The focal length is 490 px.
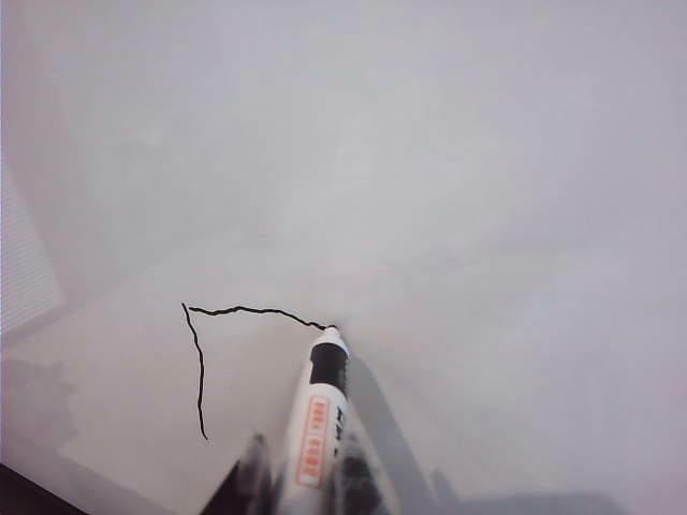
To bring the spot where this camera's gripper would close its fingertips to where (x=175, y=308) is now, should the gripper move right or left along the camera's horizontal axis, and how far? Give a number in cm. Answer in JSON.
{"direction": "left", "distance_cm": 7.9}

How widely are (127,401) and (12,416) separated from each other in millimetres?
188

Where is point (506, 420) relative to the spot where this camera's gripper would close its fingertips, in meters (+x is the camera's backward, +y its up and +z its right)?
(-0.073, -0.019, 0.063)

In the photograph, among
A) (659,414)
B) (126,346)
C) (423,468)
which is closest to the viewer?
(659,414)

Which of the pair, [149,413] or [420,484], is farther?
[149,413]

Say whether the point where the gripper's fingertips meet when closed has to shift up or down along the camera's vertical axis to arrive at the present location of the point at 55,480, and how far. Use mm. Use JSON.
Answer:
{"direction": "down", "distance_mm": 154}

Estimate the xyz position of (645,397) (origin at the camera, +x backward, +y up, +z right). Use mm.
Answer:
(-143, -41, 86)

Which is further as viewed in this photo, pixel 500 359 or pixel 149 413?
pixel 149 413

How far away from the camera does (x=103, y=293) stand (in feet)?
0.90

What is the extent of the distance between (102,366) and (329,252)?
0.20 metres

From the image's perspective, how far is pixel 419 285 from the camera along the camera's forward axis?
17.3cm

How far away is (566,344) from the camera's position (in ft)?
0.50

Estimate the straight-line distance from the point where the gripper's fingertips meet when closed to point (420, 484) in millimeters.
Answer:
128

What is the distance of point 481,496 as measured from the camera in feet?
0.62

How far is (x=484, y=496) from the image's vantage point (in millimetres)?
188

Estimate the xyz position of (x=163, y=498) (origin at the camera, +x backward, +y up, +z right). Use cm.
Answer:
(-33.0, -16.3, -12.5)

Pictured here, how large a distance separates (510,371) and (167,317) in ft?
0.56

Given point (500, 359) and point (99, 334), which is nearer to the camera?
point (500, 359)

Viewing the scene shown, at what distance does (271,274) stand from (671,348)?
5.59 inches

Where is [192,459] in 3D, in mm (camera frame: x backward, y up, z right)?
(-296, -123, -95)

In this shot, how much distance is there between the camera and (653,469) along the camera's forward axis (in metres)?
0.15

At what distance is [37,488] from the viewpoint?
18.39 inches

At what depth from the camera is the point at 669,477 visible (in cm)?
14.8

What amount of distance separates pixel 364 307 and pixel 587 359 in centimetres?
7.7

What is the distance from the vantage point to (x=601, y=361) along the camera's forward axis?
0.482ft

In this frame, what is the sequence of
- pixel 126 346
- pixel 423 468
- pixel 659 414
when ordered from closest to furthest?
pixel 659 414 < pixel 423 468 < pixel 126 346

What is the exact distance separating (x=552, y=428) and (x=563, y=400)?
0.01 meters
